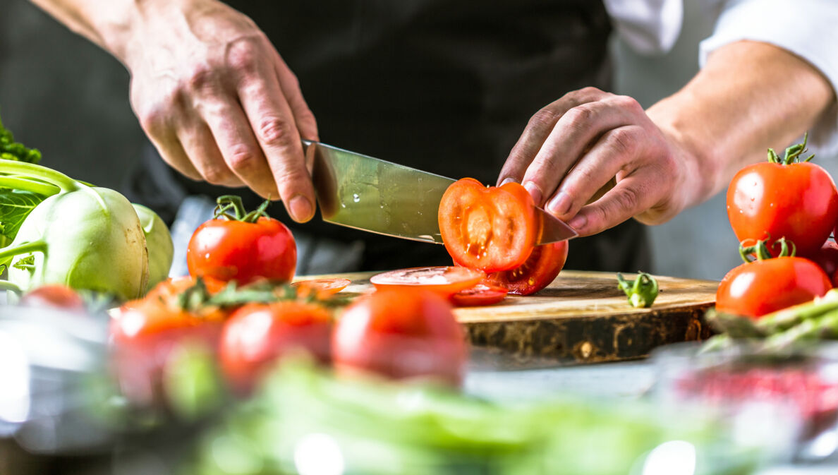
Which is the more distant of the tomato slice @ (429, 279) and the spot at pixel (254, 387)? -> Between the tomato slice @ (429, 279) and the spot at pixel (254, 387), the more distant from the lens is the tomato slice @ (429, 279).
The spot at pixel (357, 23) nearer to the lens than the spot at pixel (632, 185)? Write 1 for yes and 0 for no. -> 0
Give me the direct distance from the tomato slice @ (429, 279) to the chef's knife @ (391, 195). (in m) -> Taking depth into account, the tomato slice @ (429, 279) and the chef's knife @ (391, 195) are 0.109 metres apart.
Using depth, how far is the spot at pixel (632, 185) from the spot at pixel (674, 116)? (in m) -> The 3D distance between the spot at pixel (632, 185) and the spot at pixel (674, 116) comes to 0.139 metres.
What's the distance to the chef's knife from the camera position? (in m) -> The range from the camera to the chef's knife is 0.829 metres.
Tell me if the spot at pixel (674, 116) is nearer to the camera than 2 metres. Write 1 for yes and 0 for no. -> 1
